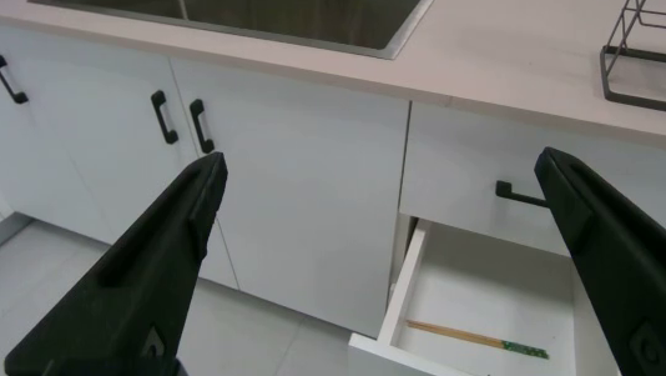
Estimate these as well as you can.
What distance separates the spot at pixel (319, 179) from the spot at pixel (554, 3) in mm? Answer in JSON.

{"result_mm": 550}

What distance separates the spot at pixel (173, 204) from the spot at pixel (314, 194) in mm? Answer in JSON.

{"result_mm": 591}

What distance separates the spot at pixel (282, 270) from the spot at pixel (257, 89) in mm? Answer in JSON.

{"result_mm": 425}

In terms of distance from the camera, does the spot at pixel (319, 179) exceed the spot at pixel (173, 204)? Answer in JSON.

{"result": true}

Looking at this photo, what's the depth of the spot at pixel (314, 194) in mm? Answer in JSON.

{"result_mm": 695}

what is distance of the spot at pixel (257, 89) to the camera
I need it in mm. Answer in JSON.

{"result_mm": 597}

I'd like the distance from the camera to the spot at pixel (282, 270). I need it in mm. Answer in JSON.

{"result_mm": 879}

